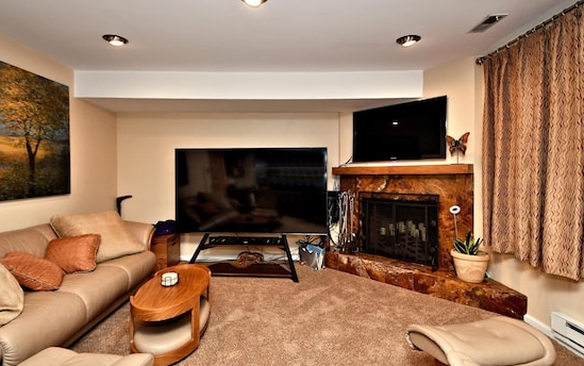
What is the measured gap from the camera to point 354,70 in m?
2.96

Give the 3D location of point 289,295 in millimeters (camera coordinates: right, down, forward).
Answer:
(-7, 1142, 2720)

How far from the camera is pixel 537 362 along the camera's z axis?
49.4 inches

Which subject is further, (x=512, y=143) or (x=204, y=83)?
(x=204, y=83)

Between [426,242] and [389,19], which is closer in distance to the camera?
[389,19]

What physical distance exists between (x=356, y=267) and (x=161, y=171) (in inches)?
116

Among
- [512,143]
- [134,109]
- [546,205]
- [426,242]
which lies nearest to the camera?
[546,205]

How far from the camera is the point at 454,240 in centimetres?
258

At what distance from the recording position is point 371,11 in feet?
6.23

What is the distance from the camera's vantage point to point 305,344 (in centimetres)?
191

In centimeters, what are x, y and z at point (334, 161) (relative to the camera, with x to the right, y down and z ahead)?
(62, -30, 375)

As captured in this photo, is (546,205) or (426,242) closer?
(546,205)

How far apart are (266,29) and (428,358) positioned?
2.67m

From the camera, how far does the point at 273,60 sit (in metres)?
2.72

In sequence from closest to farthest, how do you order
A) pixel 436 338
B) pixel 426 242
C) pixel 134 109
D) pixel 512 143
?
pixel 436 338
pixel 512 143
pixel 426 242
pixel 134 109

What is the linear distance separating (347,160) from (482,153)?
1.59 metres

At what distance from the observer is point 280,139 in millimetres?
3794

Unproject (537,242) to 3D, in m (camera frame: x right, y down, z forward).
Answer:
(1.82, 0.44, 1.85)

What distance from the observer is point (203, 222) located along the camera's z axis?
342cm

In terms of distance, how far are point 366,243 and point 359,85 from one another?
1.92 metres

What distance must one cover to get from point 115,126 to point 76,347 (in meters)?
2.86

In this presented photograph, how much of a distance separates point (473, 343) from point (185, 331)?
1753 mm

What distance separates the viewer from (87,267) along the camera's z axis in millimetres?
2314
